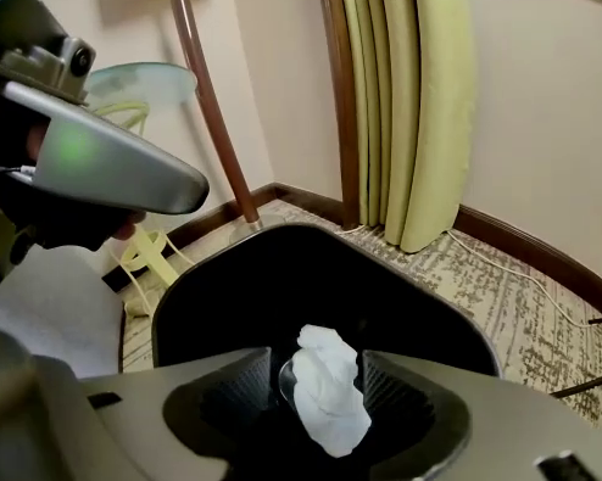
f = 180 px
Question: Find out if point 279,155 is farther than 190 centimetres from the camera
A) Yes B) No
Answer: B)

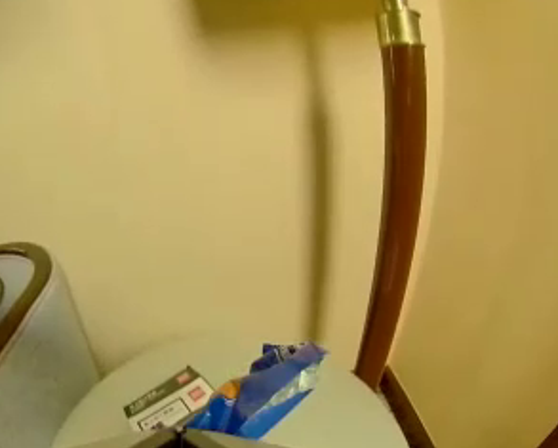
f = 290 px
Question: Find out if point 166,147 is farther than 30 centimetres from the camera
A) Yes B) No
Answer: A)

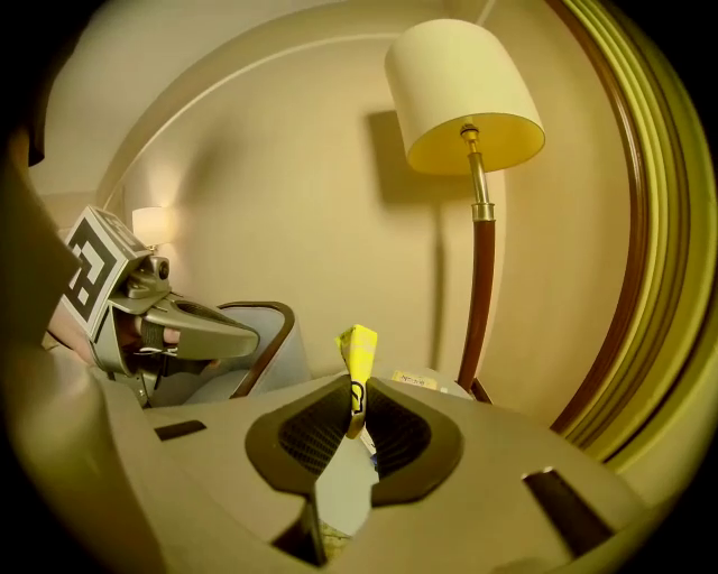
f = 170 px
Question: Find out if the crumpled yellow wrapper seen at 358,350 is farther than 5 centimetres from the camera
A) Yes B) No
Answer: A)

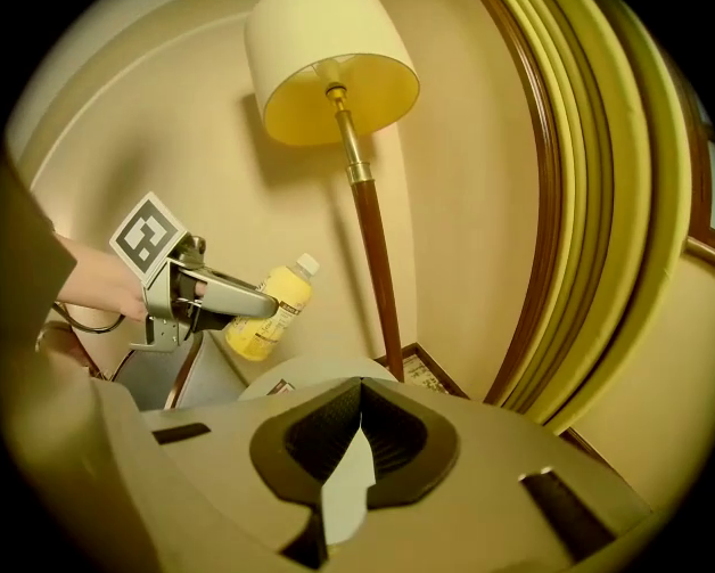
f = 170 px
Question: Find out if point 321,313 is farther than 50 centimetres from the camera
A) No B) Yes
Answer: B)

